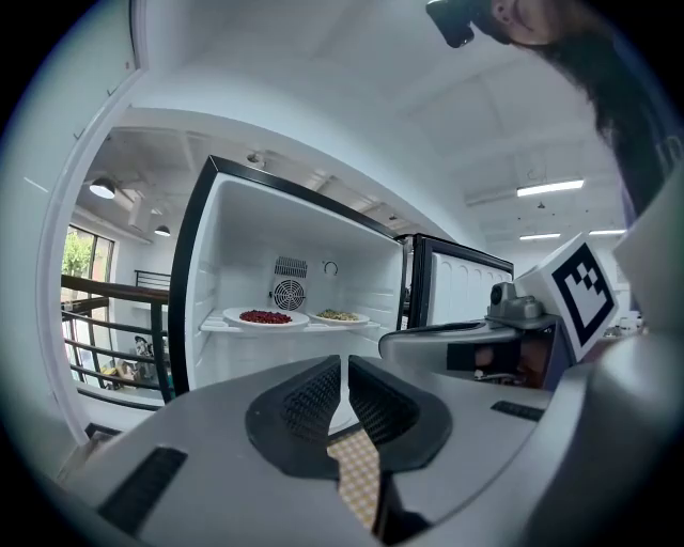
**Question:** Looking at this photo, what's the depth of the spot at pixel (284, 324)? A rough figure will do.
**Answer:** Approximately 0.24 m

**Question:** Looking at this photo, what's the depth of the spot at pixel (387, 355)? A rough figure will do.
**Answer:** Approximately 0.12 m

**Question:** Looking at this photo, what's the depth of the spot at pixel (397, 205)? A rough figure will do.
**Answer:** Approximately 1.84 m

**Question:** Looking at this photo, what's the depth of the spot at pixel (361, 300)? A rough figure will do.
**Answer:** Approximately 0.44 m

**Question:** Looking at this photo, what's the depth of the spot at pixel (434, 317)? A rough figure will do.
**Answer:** Approximately 0.32 m

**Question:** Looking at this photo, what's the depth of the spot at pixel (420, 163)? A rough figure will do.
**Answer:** Approximately 2.00 m

